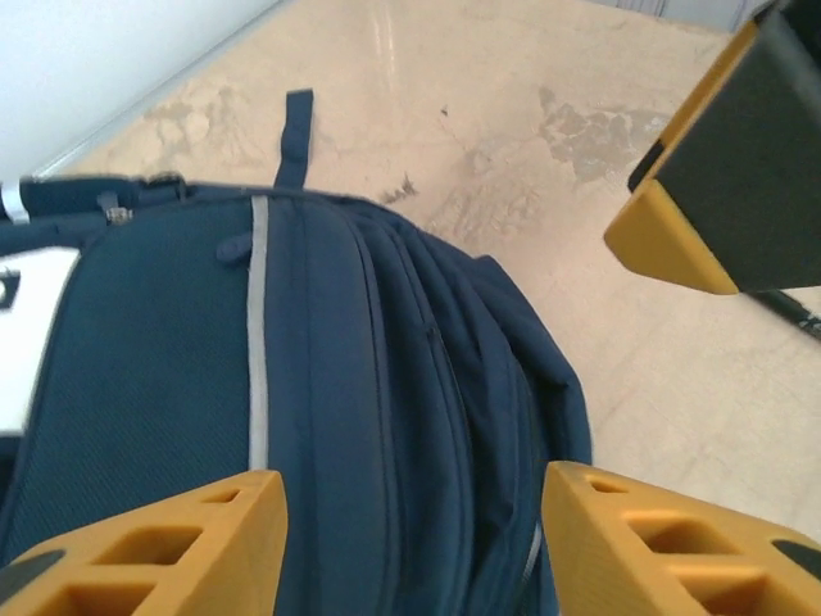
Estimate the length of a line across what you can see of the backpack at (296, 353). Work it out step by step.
Physical size ≈ 25.1 cm
Edge pixels: (42, 353), (561, 353)
Apparent size = 561 - 42 = 519 px
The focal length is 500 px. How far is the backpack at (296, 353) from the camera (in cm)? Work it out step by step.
Depth = focal length × physical size / apparent size = 500 × 25.1 / 519 = 24.2 cm
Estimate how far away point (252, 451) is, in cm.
20.6
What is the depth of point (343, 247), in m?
0.252
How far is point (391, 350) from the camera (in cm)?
22.9
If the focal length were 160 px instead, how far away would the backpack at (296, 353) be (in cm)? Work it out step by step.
Depth = focal length × physical size / apparent size = 160 × 25.1 / 519 = 7.7 cm
